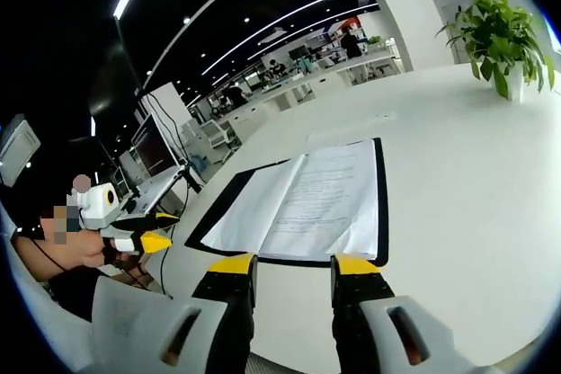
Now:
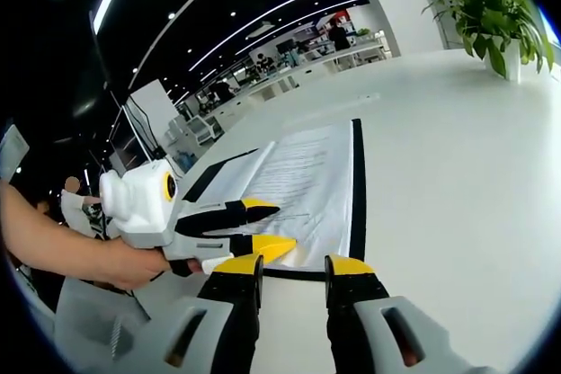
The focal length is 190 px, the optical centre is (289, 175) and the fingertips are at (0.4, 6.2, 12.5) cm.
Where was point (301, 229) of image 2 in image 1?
[339, 231]
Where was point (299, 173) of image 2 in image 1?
[331, 184]
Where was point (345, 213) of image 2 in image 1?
[374, 219]
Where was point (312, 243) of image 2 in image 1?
[347, 243]
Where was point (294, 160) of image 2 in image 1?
[325, 173]
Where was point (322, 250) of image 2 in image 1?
[354, 250]
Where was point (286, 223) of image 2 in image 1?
[326, 225]
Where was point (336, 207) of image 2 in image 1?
[367, 213]
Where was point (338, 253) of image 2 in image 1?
[369, 252]
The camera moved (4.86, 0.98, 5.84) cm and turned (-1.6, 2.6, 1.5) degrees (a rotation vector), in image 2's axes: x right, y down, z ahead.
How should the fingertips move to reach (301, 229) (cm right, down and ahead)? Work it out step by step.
In image 1: (339, 231)
Lens distortion: too large to triangulate
Depth ≈ 19.9 cm
Right of the camera ≈ 1.4 cm
Down from the camera ≈ 5.9 cm
From the fingertips = (right, down, depth) − fingertips = (1.4, 5.9, 19.9) − (0.4, 6.2, 12.5) = (1.0, -0.3, 7.4) cm
If I closed now, would that point be between the fingertips? no
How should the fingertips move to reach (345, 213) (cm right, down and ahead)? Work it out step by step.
In image 1: (374, 219)
Lens distortion: too large to triangulate
Depth ≈ 19.1 cm
Right of the camera ≈ 6.0 cm
Down from the camera ≈ 4.1 cm
From the fingertips = (right, down, depth) − fingertips = (6.0, 4.1, 19.1) − (0.4, 6.2, 12.5) = (5.6, -2.1, 6.6) cm
If I closed now, would that point be between the fingertips? no
